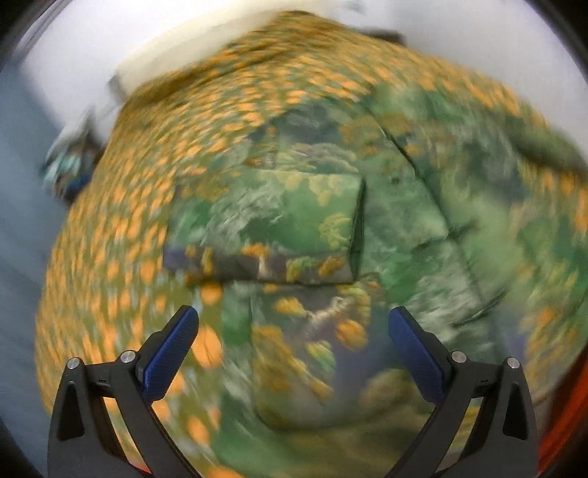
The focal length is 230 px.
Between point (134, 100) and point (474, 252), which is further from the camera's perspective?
point (134, 100)

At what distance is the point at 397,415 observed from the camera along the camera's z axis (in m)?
0.134

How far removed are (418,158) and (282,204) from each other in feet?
0.691

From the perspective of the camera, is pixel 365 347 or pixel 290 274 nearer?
pixel 365 347

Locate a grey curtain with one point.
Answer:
[22, 221]

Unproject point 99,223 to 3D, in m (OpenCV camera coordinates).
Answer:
(-0.571, -0.061, 0.488)

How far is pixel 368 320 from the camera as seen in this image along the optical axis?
0.191m

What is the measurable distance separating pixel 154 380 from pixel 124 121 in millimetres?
1666

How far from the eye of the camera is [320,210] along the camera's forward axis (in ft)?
0.843

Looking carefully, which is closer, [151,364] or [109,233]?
[151,364]

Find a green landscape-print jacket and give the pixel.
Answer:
(423, 235)

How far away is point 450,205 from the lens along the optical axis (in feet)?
0.741

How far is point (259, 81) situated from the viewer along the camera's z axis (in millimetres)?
673

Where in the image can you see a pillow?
[191, 55]

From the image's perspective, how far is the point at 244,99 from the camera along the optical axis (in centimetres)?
59.1

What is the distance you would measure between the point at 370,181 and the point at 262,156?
16.9 cm

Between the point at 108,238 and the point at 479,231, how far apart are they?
70.2 centimetres

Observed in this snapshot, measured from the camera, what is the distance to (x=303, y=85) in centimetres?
53.8

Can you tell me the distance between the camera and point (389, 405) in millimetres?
143

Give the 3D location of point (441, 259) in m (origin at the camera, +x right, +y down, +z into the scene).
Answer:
(0.156, 0.016, 0.199)
